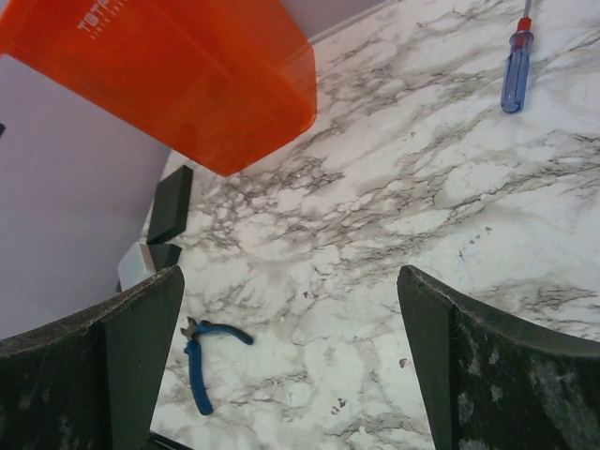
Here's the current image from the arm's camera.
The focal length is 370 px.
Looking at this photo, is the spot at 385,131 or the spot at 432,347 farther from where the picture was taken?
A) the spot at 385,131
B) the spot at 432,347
A
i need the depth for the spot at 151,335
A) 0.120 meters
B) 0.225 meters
A
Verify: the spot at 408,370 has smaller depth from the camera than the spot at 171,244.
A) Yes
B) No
A
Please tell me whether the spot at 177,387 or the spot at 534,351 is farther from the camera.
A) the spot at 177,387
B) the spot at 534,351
A
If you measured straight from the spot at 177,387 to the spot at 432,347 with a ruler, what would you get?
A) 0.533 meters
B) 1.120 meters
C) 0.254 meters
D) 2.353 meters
A
